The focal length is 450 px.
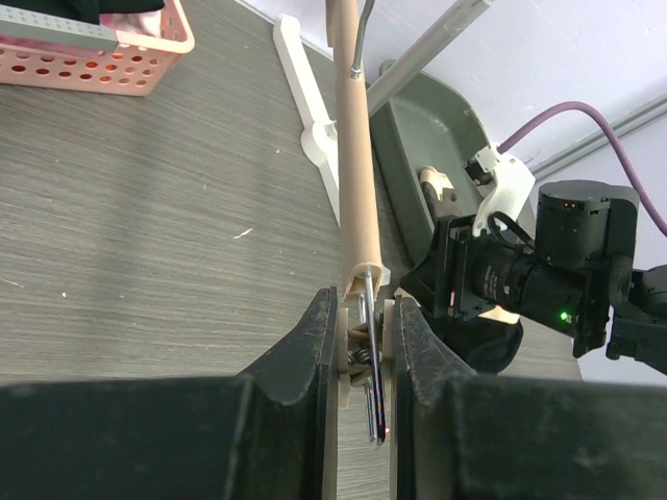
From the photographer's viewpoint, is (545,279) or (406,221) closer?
(545,279)

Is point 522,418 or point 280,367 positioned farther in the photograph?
point 280,367

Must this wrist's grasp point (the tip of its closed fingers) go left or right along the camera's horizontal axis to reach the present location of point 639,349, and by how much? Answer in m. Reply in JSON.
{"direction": "right", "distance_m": 0.204}

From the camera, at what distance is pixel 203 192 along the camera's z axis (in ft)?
1.415

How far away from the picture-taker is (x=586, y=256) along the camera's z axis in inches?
12.23

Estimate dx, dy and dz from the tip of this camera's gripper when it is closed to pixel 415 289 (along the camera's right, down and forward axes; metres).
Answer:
(0.078, 0.023, 0.327)

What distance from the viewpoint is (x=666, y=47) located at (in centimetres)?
71.0

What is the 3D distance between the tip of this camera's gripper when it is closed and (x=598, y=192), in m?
0.245

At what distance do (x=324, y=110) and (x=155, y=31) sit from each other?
21.5 cm

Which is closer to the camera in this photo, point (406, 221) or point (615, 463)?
point (615, 463)

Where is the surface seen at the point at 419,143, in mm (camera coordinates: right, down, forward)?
(141, -174, 726)

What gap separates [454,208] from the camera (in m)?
0.688

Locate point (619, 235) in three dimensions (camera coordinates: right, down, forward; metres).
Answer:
(0.201, -0.010, 0.300)

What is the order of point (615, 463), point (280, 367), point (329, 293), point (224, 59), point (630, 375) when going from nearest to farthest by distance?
point (615, 463)
point (280, 367)
point (329, 293)
point (224, 59)
point (630, 375)

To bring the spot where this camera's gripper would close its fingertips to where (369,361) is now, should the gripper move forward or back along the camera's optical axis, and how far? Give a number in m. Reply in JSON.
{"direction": "back", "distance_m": 0.023}

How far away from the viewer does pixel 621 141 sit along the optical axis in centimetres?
87.4

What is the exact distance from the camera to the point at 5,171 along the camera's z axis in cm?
33.4

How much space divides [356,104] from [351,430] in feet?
1.106

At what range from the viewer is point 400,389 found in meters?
0.072

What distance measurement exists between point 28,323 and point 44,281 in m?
0.030

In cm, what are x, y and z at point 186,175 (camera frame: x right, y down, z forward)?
(-13.5, -6.9, 42.6)

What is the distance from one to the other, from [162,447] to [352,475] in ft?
1.394

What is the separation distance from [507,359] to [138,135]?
1.609 feet

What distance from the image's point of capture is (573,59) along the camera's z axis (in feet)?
2.381

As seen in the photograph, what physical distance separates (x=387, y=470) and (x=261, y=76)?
461 mm

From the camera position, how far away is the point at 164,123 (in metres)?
0.434

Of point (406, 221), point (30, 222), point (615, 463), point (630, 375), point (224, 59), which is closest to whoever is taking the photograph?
point (615, 463)
